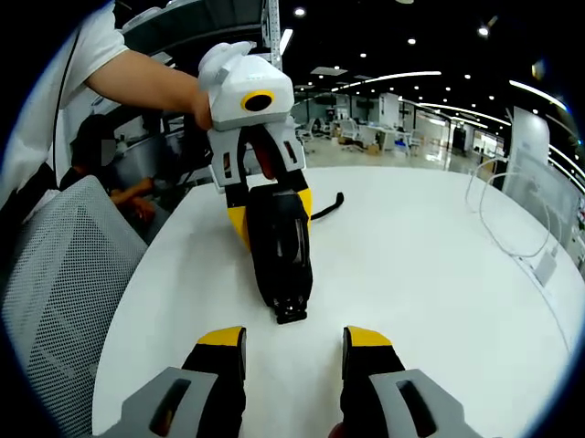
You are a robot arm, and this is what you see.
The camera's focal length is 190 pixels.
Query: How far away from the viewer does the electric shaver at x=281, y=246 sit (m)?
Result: About 0.140 metres
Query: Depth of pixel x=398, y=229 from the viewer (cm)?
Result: About 25.1 centimetres
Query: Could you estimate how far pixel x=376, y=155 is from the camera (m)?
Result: About 3.785 metres
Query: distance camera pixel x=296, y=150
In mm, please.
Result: About 196 millimetres
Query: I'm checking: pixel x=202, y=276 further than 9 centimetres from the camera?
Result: Yes
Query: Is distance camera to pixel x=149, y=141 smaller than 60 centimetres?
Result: No
